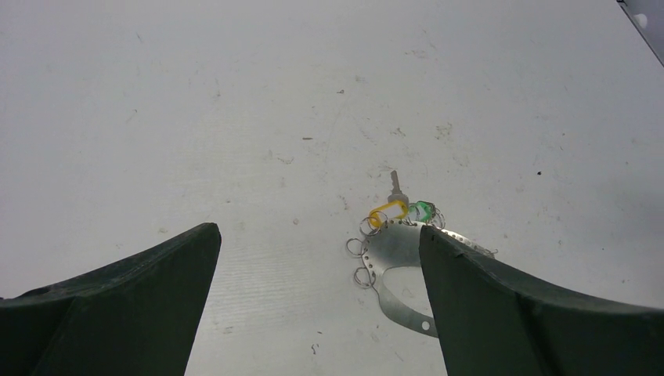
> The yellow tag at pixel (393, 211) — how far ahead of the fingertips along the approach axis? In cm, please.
15.8 centimeters
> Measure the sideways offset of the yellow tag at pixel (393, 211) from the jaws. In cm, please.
7.9 centimeters to the right
